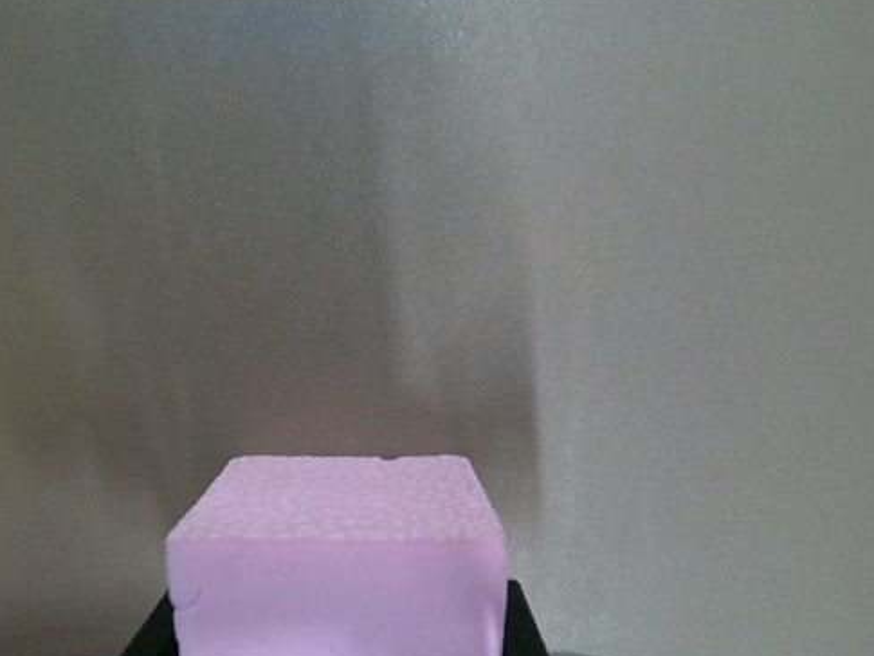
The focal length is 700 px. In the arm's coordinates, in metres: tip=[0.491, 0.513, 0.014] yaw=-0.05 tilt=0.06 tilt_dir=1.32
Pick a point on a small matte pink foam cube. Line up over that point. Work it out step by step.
Small matte pink foam cube: at (337, 610)
Spot straight below the gripper: (345, 606)
Offset right in the picture ≈ 0.001 m
Offset up in the picture ≈ 0.019 m
Picture right, in the arm's axes = (cos(yaw), sin(yaw)) = (cos(-0.05), sin(-0.05)) = (0.999, -0.050)
Picture up, in the arm's axes = (-sin(yaw), cos(yaw)) = (0.050, 0.999)
Move = offset right · picture right + offset up · picture up = 0.001 · (0.999, -0.050) + 0.019 · (0.050, 0.999) = (0.002, 0.019) m
Target = tip + move = (0.491, 0.513) + (0.002, 0.019) = (0.493, 0.532) m
Distance to move = √(0.002² + 0.019²) = 0.019 m
Lined up before the move (within 0.02 m)? 0.019 < 0.02, so yes
